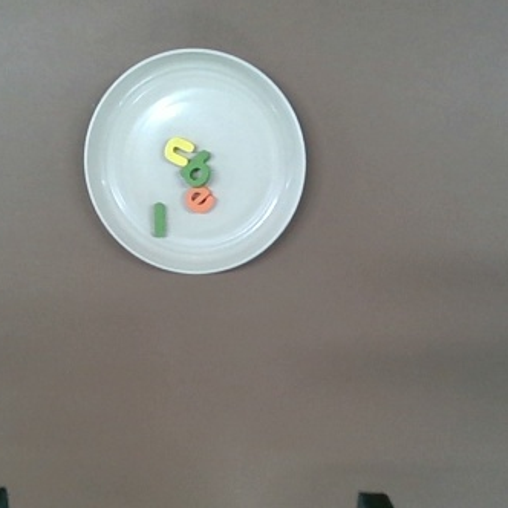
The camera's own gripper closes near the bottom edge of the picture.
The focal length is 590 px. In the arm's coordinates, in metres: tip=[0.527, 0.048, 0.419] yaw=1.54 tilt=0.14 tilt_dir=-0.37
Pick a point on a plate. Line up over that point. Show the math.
Plate: pixel (204, 97)
Going straight down, the gripper lands at: (231, 245)
Offset right in the picture ≈ -0.023 m
Offset up in the picture ≈ 0.136 m
Picture right, in the arm's axes = (cos(yaw), sin(yaw)) = (cos(1.54), sin(1.54)) = (0.031, 1.000)
Picture up, in the arm's axes = (-sin(yaw), cos(yaw)) = (-1.000, 0.031)
Move = offset right · picture right + offset up · picture up = -0.023 · (0.031, 1.000) + 0.136 · (-1.000, 0.031) = (-0.137, -0.019) m
Target = tip + move = (0.527, 0.048) + (-0.137, -0.019) = (0.390, 0.029) m
Length of the move = √((-0.137)² + (-0.019)²) = 0.138 m
Lined up already (within 0.02 m)? 0.138 ≥ 0.02, so no
